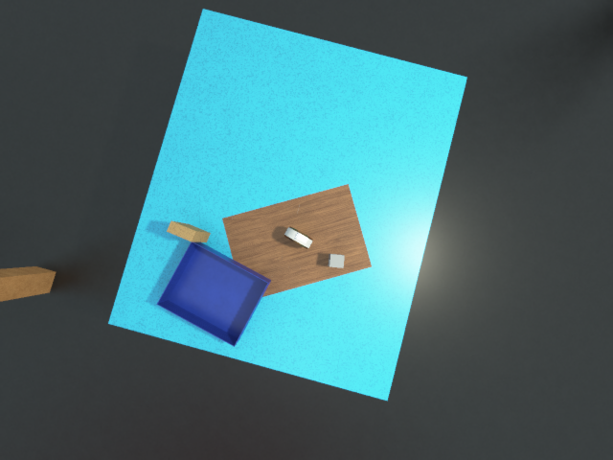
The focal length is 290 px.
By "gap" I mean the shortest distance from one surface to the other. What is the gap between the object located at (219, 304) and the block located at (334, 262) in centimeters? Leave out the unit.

18.5

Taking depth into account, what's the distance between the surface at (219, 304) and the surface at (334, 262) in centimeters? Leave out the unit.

38.5

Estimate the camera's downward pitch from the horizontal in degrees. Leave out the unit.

87

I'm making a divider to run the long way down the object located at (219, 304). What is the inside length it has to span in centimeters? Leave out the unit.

25.6

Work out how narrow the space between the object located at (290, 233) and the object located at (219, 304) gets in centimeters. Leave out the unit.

14.1

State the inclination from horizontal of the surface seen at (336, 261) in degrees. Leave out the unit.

0

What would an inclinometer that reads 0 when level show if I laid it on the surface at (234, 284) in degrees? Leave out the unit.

0

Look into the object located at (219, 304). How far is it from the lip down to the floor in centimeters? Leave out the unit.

6.4

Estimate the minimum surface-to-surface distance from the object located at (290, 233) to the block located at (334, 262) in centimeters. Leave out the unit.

6.5

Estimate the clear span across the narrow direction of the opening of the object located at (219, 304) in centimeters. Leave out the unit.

20.5

